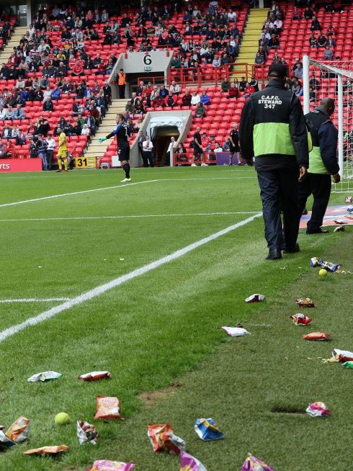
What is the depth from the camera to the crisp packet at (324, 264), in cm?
845.3
